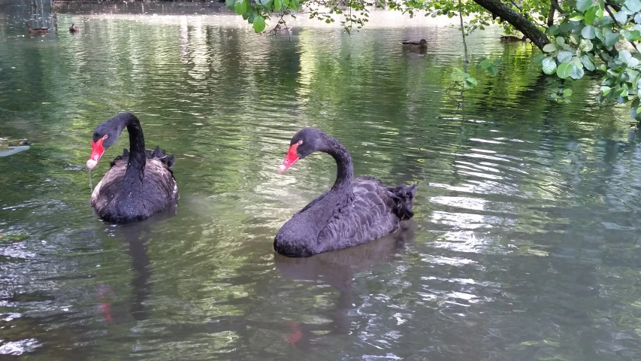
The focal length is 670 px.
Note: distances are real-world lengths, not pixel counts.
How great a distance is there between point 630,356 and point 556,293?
3.19 feet

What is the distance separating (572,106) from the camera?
47.1 ft

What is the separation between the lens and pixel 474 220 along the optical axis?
7141 millimetres

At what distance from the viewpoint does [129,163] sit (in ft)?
24.6

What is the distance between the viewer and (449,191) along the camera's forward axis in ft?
26.8

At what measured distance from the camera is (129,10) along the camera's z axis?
2156 inches

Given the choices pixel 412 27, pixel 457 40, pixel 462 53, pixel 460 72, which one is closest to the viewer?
pixel 460 72

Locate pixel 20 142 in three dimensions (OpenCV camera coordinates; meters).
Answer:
(-4.50, -0.57, 10.09)

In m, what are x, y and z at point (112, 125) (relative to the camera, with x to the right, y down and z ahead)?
(-2.13, -0.57, 6.89)

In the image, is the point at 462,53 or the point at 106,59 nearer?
the point at 106,59

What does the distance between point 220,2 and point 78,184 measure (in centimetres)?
6198

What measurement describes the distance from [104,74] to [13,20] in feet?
86.5

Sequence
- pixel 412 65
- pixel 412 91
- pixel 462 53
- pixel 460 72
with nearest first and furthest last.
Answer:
pixel 460 72, pixel 412 91, pixel 412 65, pixel 462 53

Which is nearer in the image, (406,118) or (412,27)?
(406,118)

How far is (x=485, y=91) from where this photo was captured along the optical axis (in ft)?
54.1

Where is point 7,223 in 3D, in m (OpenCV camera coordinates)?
(-3.21, 0.44, 6.91)

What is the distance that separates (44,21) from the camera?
40281 millimetres

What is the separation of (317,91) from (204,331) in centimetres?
1168

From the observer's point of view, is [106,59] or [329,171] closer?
[329,171]

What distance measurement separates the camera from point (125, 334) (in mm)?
4785

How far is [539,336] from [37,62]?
19142 millimetres

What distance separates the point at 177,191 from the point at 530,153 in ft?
17.2

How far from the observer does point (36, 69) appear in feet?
61.3
